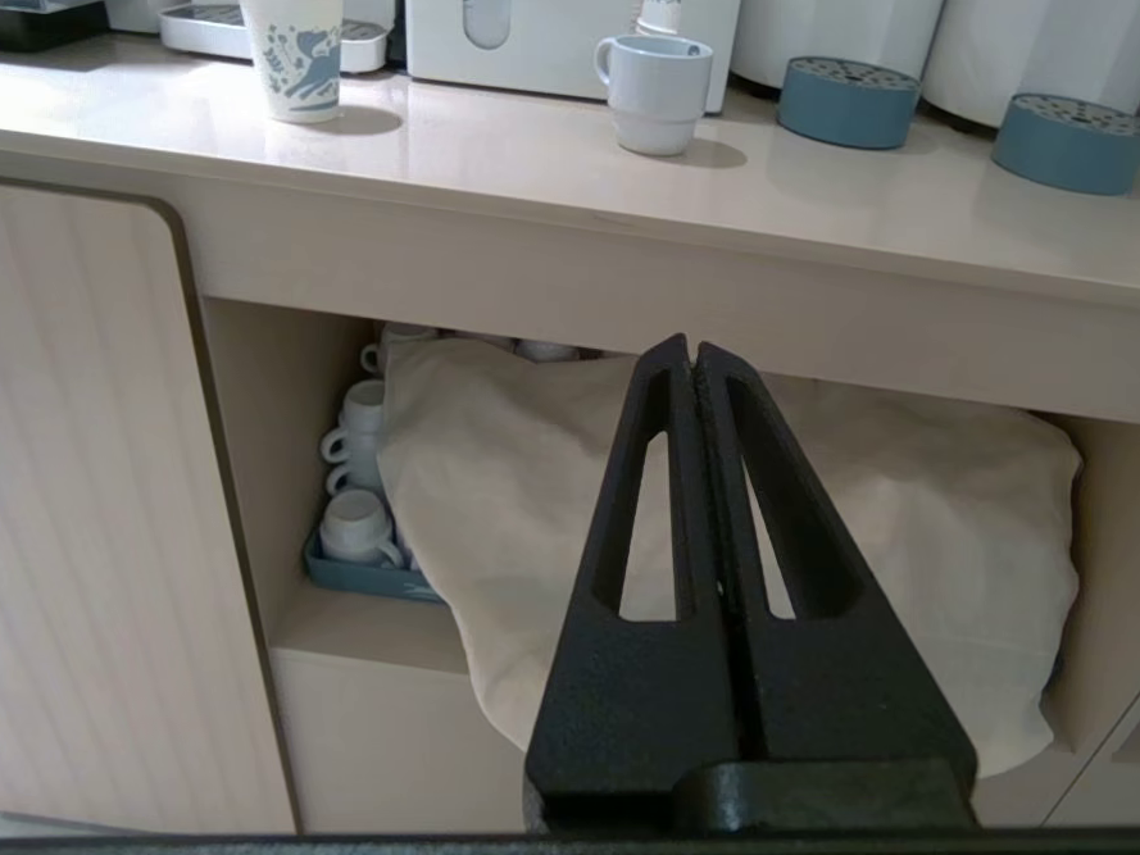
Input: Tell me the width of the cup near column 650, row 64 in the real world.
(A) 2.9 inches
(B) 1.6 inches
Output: A
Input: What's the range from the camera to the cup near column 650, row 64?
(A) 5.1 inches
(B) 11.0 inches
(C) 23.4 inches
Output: C
